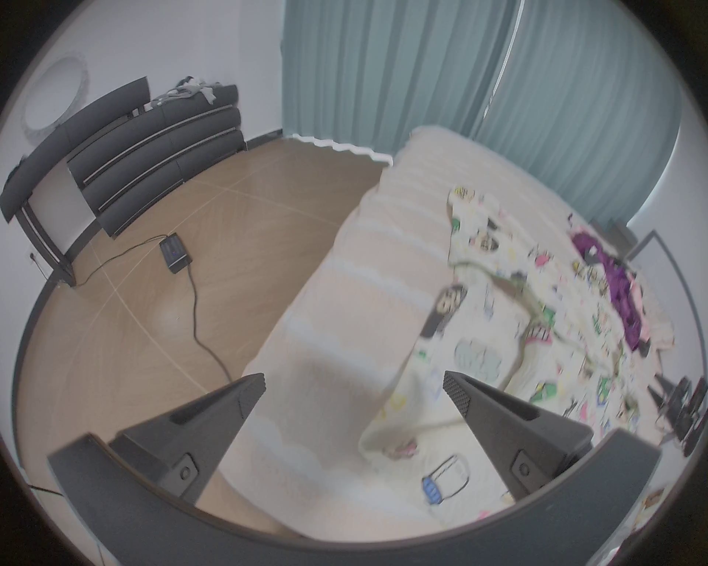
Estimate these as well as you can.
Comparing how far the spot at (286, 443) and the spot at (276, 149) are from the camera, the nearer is the spot at (286, 443).
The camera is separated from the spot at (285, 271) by 665 millimetres.
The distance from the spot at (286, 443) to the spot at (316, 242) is 733 millimetres.
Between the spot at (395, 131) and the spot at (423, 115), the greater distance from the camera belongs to the spot at (395, 131).
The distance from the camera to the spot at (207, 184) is 923 millimetres.
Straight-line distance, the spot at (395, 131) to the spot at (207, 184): 1389 millimetres.
